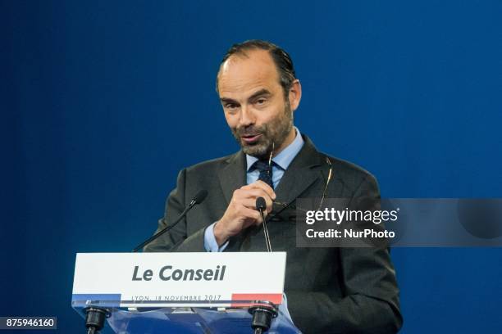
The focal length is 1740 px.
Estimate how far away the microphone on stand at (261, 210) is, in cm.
460.9
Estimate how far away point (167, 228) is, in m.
4.934
